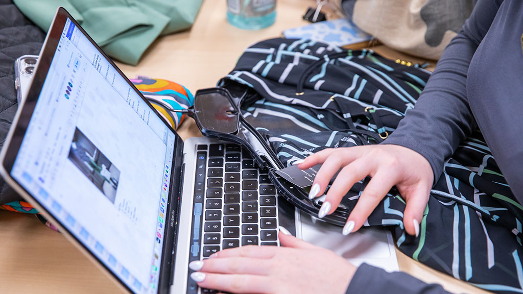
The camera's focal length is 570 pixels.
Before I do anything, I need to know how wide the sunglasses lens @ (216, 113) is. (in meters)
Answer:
Best guess: 0.061 m.
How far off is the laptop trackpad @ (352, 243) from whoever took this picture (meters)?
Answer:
Somewhere near 0.551 m.
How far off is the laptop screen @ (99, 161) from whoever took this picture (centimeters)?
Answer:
The laptop screen @ (99, 161) sits about 49.2 cm away.
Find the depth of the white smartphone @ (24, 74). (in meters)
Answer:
Close to 0.677 m.
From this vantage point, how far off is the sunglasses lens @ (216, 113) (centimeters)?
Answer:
Roughly 66.9 cm.
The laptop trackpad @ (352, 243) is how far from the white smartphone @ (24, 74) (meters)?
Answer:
Just about 0.431 m.
